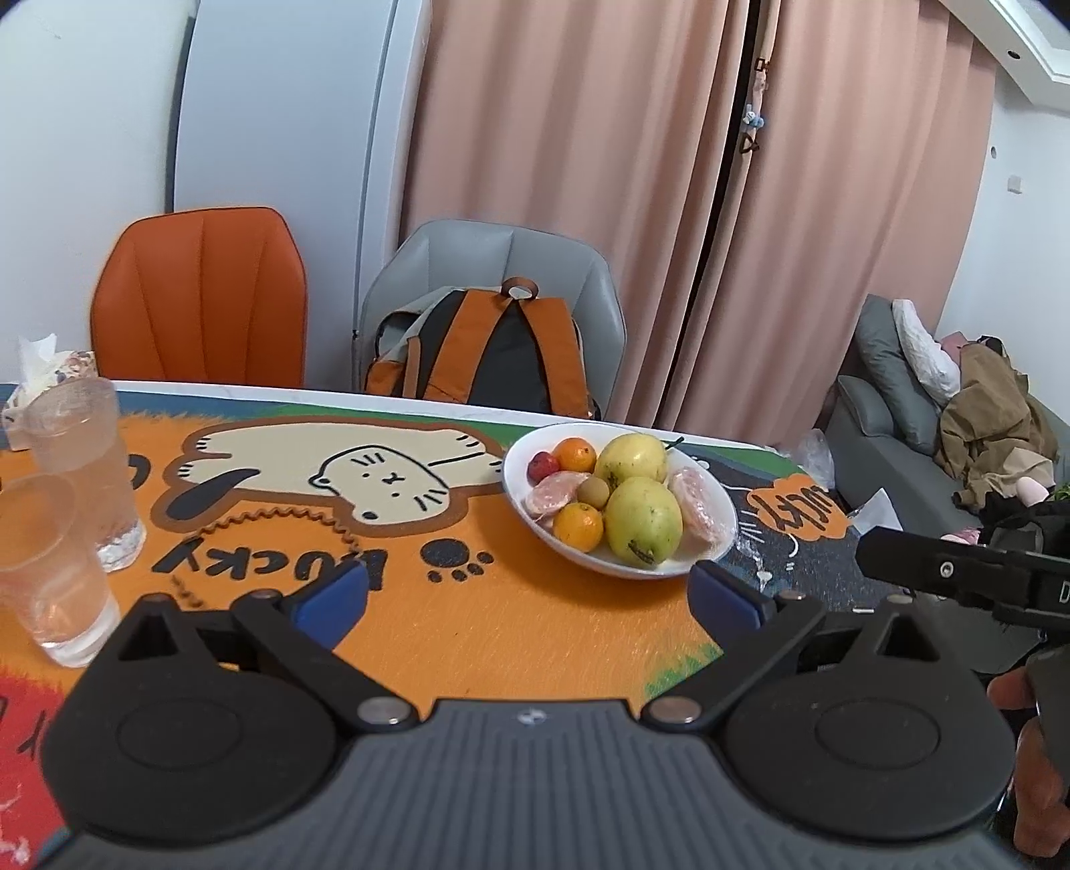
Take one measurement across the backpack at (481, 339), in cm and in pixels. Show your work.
True size ≈ 34.3 cm
Endpoints: (378, 327), (581, 351)
Apparent size = √((581 - 378)² + (351 - 327)²) = 204 px
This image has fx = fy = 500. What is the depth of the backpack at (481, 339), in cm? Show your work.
Depth = focal length · true size / apparent size = 500 · 34.3 / 204 = 84.1 cm
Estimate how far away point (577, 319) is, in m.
0.863
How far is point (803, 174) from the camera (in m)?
1.363
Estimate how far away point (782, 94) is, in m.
1.201
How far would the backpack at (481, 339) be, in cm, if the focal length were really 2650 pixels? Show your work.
Depth = focal length · true size / apparent size = 2650 · 34.3 / 204 = 445.6 cm
